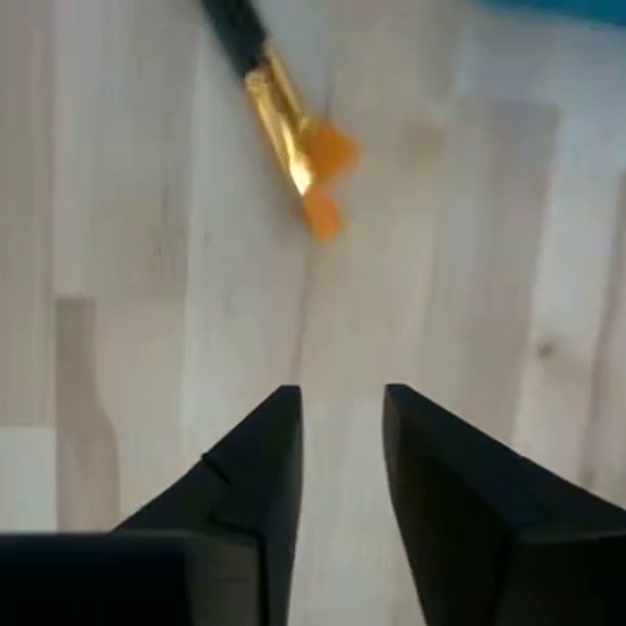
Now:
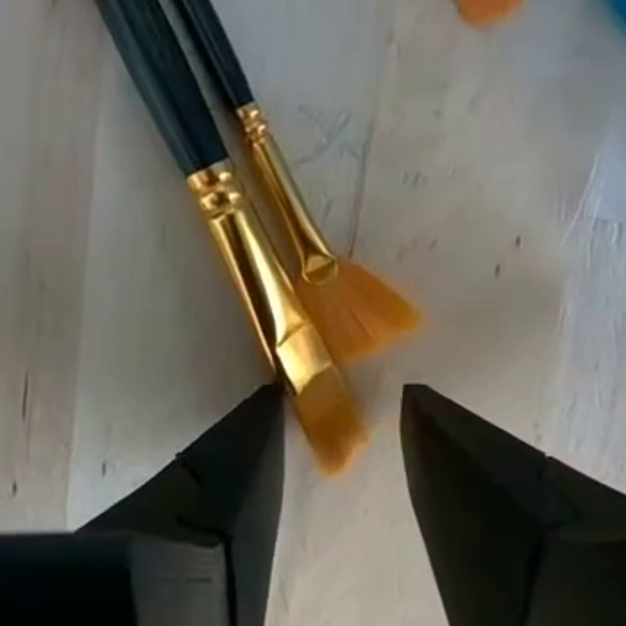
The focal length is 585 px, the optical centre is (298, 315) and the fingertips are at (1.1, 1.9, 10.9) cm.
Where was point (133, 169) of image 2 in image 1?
[214, 77]
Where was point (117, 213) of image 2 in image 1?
[207, 100]
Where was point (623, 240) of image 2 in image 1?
[476, 107]
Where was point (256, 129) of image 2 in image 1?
[272, 55]
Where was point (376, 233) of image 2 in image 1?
[339, 107]
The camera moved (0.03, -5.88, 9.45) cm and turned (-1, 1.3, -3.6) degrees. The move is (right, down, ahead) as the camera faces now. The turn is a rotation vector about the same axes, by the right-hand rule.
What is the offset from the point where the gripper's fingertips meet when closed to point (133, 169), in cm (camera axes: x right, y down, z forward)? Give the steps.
Match in image 1: (214, 77)
Lens distortion: small
Corrected for the turn = (214, 77) rotated by (1, -1.3, 3.6) degrees = (215, 59)
Shift in y = 59 - 169 = -110 px
Pixels from centre = 59 - 315 = -256 px
Depth = (focal length * move down - pixels from centre * move ahead) / shift = (585 * (-5.88) - (-256) * 9.45) / (-110) = (-3439.8 - (-2419.2)) / (-110) = -1020.6 / (-110) = 9.3 cm
Right of the camera = (x - centre x) * depth / focal length = (133 - 298) * 9.3 / 585 = -2.6 cm
Down from the camera = (y - centre y) * depth / focal length = (169 - 315) * 9.3 / 585 = -2.3 cm
Offset = (right, down, depth) - fingertips = (-2.6, -2.3, 9.3) - (1.1, 1.9, 10.9) = (-3.7, -4.2, -1.6) cm
Between the fingers? no
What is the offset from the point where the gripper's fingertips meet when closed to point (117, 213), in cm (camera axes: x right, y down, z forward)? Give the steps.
Match in image 1: (207, 100)
Lens distortion: small
Corrected for the turn = (207, 100) rotated by (1, -1.3, 3.6) degrees = (207, 82)
Shift in y = 82 - 213 = -131 px
Pixels from centre = 82 - 315 = -233 px
Depth = (focal length * move down - pixels from centre * move ahead) / shift = (585 * (-5.88) - (-233) * 9.45) / (-131) = (-3439.8 - (-2201.85)) / (-131) = -1237.95 / (-131) = 9.5 cm
Right of the camera = (x - centre x) * depth / focal length = (117 - 298) * 9.5 / 585 = -2.9 cm
Down from the camera = (y - centre y) * depth / focal length = (213 - 315) * 9.5 / 585 = -1.7 cm
Offset = (right, down, depth) - fingertips = (-2.9, -1.7, 9.5) - (1.1, 1.9, 10.9) = (-4.0, -3.6, -1.4) cm
Between the fingers? no
